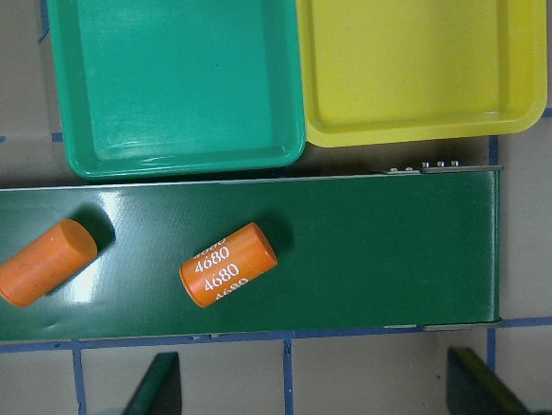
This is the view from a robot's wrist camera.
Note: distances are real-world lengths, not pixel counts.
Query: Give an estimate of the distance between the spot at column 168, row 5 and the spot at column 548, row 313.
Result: 55.4 centimetres
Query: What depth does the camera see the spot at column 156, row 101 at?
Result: 47.5 centimetres
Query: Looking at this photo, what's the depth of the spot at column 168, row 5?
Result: 46.3 centimetres
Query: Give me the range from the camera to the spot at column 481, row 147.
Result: 48.5 centimetres
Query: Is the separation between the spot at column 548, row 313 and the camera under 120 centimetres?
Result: Yes
